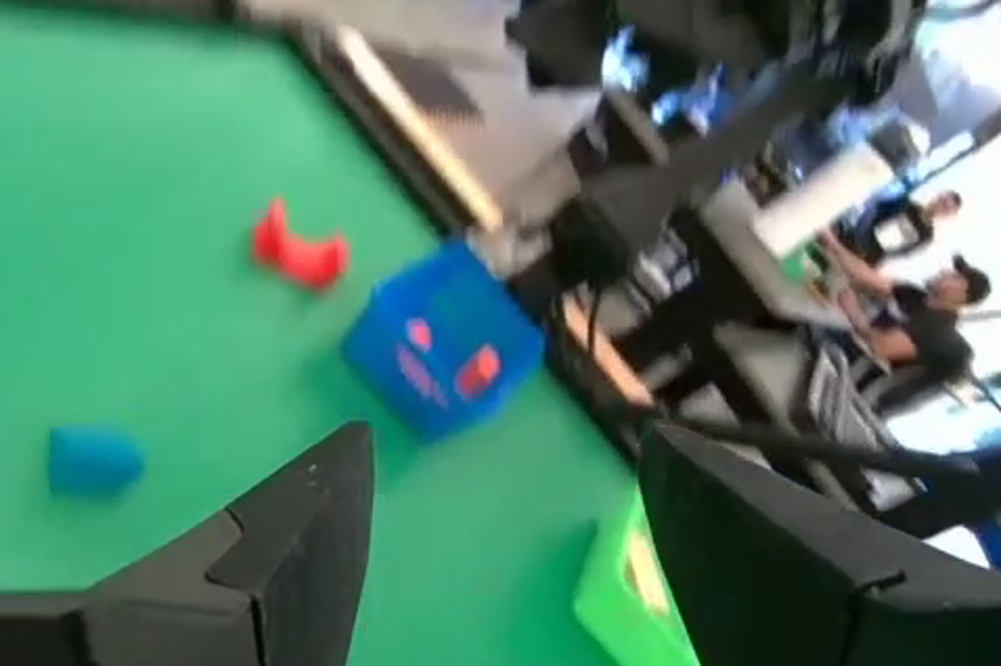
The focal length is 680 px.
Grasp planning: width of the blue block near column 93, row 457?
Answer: About 3.9 centimetres.
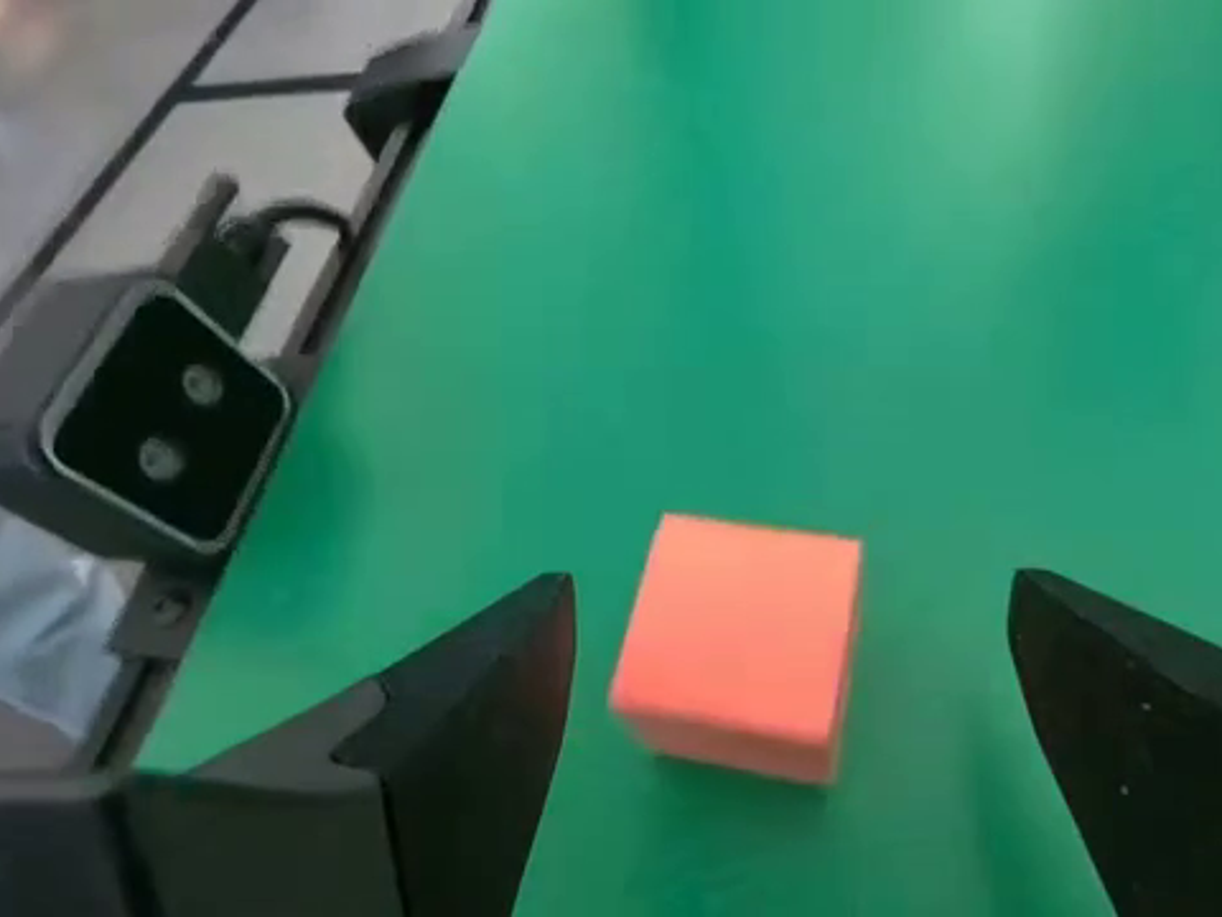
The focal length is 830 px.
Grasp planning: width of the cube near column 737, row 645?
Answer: About 3.5 centimetres.
